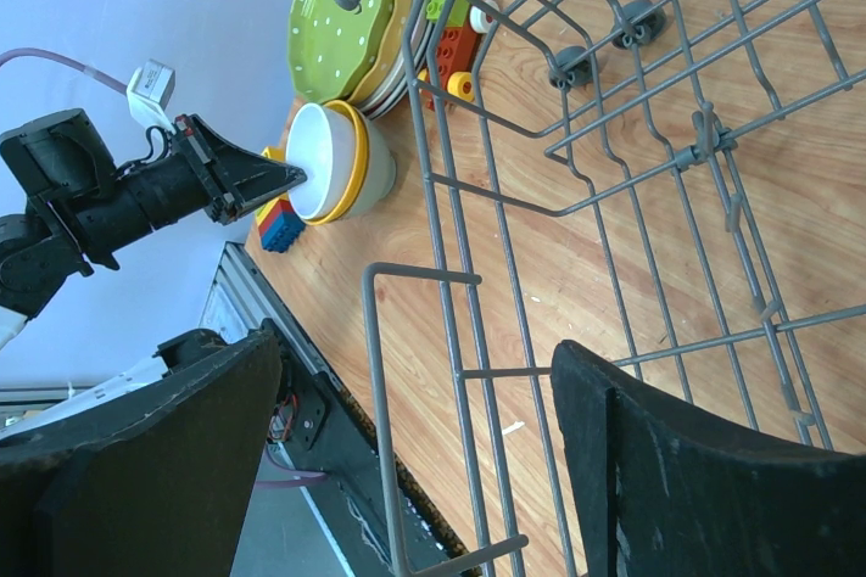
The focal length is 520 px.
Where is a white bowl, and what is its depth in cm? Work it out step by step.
Position in the image: (319, 147)
Edges: (320, 106), (320, 216)
Span in the image = 216 - 106 = 110 px
Physical span: about 10.6 cm
Distance from the camera = focal length * physical span / span in the image = 520 * 10.6 / 110 = 50.1 cm
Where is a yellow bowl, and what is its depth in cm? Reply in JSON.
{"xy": [334, 105], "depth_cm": 51.4}
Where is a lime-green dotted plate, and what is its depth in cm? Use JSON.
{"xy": [334, 34], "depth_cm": 55.6}
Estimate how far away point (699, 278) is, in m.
0.33
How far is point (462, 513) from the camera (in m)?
0.45
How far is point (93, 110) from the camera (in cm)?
66.8
